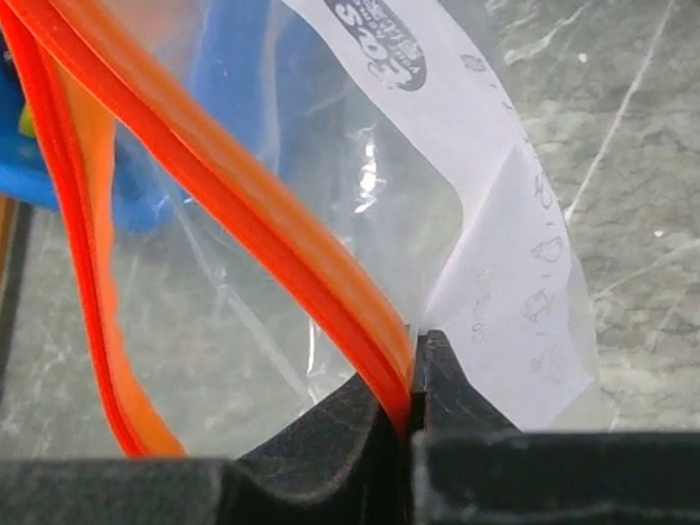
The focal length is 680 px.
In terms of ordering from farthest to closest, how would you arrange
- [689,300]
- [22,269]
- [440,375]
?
1. [22,269]
2. [689,300]
3. [440,375]

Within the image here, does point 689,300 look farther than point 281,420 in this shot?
No

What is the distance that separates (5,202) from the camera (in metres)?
0.59

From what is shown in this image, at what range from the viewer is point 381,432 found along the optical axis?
94 millimetres

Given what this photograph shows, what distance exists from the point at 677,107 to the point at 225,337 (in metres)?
0.33

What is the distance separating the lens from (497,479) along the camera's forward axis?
0.03 m

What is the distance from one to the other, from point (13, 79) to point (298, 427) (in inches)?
21.63

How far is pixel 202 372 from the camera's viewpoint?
50.4cm

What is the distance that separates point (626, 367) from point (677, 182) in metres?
0.10

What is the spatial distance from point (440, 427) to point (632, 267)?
296 millimetres

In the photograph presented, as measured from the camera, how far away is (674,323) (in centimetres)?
33.7

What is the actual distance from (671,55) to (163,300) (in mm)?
386

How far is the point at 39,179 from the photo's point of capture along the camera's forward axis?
1.315ft

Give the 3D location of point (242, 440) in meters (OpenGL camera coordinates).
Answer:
(-0.073, -0.124, -0.484)

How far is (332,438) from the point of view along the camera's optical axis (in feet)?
0.30

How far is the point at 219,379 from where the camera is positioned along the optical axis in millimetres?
496

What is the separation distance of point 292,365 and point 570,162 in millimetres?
227

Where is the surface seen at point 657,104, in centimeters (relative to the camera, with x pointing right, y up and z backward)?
(16.6, 8.5, -34.4)

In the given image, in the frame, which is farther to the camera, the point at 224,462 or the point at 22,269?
the point at 22,269

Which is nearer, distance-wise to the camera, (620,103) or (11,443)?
(620,103)

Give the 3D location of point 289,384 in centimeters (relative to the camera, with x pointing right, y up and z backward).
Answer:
(-3.9, -8.2, -46.6)

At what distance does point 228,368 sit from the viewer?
492mm

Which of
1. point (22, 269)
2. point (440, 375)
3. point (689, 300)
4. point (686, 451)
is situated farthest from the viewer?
point (22, 269)
